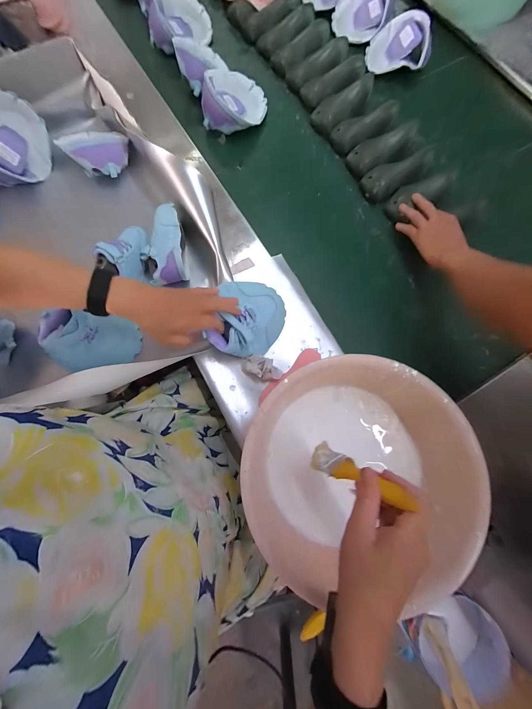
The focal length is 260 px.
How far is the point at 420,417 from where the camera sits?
422mm

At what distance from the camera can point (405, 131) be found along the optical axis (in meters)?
0.594

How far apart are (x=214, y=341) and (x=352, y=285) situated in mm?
347

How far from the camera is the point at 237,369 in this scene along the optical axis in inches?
19.36

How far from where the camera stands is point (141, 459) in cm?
26.3

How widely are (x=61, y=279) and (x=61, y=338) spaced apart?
156mm

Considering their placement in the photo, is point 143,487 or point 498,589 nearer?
point 143,487

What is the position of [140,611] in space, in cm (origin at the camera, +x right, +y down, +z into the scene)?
(-8.5, 17.3, 17.6)

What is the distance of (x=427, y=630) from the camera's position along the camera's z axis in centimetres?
34.6

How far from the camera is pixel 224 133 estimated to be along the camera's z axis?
0.640 m

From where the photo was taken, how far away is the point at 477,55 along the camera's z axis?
704 mm

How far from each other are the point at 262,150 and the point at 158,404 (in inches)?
25.38

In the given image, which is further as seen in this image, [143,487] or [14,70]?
[14,70]

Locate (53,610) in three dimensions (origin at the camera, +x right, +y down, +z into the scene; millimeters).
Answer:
(-118, 142, 145)

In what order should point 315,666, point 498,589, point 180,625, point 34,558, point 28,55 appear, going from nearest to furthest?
point 34,558 < point 180,625 < point 315,666 < point 498,589 < point 28,55

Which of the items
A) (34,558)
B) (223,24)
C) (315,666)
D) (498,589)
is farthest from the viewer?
(223,24)

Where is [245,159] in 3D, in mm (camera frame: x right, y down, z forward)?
(-50, -475, 638)

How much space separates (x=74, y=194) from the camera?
2.027 ft

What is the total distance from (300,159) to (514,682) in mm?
1382

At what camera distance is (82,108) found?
1.932ft

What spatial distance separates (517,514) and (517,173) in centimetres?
79.0

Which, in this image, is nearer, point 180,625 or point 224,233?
point 180,625

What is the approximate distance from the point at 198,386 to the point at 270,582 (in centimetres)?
36.7
